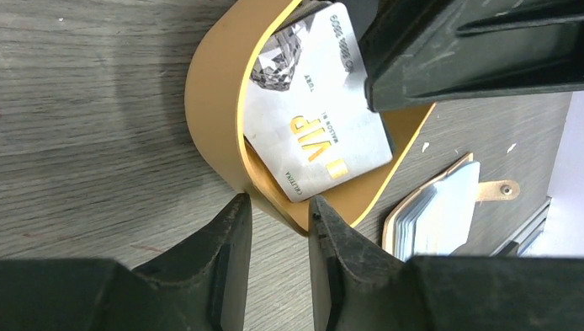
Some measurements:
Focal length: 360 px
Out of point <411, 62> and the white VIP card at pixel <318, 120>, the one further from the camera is the white VIP card at pixel <318, 120>.
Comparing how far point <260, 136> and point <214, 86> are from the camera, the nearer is point <214, 86>.
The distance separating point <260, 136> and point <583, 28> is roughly 11.7 centimetres.
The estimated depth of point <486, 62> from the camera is 12.5 centimetres.
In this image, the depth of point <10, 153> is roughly 10.6 centimetres.
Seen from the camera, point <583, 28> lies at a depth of 12.1 centimetres.
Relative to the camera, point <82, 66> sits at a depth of 11.4 centimetres.
